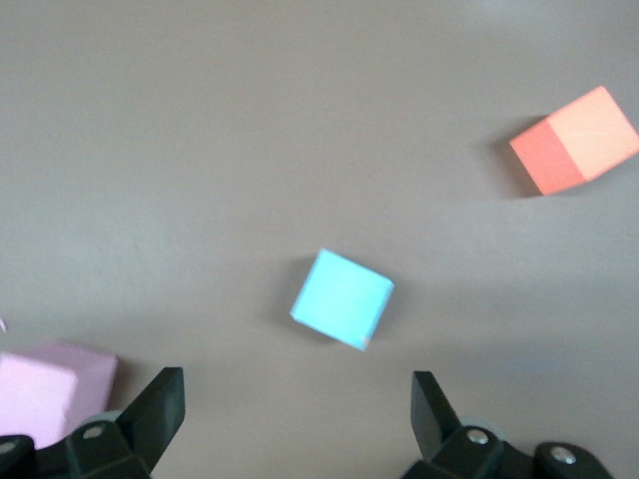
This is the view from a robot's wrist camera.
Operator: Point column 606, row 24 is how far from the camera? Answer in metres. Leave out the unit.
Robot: 0.386
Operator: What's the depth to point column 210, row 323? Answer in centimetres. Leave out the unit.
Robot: 35.2
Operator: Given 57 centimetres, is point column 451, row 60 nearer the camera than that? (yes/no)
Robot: yes
